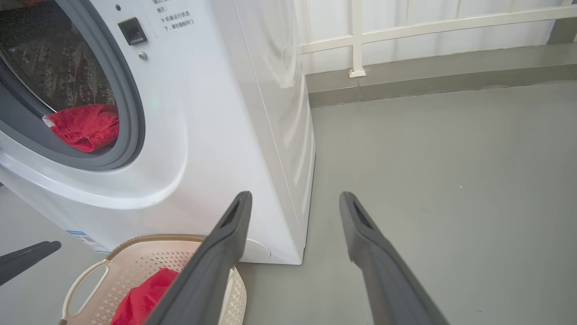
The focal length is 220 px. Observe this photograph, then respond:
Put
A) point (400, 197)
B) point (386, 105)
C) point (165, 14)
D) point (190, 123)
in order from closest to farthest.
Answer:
point (165, 14)
point (190, 123)
point (400, 197)
point (386, 105)

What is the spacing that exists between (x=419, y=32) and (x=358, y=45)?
0.259 meters

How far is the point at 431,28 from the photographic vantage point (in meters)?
0.906

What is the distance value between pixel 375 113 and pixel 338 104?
18.8 cm

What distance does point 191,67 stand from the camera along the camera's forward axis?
210mm

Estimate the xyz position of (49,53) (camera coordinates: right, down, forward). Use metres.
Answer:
(-0.555, -0.304, 0.481)

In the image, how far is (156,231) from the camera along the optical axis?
0.458 metres

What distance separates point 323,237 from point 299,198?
133 mm

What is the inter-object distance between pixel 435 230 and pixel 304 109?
16.64 inches

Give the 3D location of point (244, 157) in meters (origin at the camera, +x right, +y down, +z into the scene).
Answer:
(-0.055, -0.031, 0.279)

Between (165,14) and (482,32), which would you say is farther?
(482,32)

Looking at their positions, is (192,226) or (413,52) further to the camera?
(413,52)

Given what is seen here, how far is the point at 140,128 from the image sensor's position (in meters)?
0.299

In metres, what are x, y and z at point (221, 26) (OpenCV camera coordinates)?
(-0.058, -0.136, 0.189)

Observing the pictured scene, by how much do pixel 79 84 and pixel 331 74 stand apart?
0.993 metres

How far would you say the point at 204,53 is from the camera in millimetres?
199

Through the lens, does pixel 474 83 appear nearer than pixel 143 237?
No

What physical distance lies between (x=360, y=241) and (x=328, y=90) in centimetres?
102.6

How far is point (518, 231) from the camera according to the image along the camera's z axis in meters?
0.438

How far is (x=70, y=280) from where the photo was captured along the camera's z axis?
0.602 m

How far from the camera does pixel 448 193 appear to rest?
1.784ft

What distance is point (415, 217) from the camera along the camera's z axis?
0.517 m

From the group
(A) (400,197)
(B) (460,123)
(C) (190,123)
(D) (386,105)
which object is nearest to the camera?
(C) (190,123)
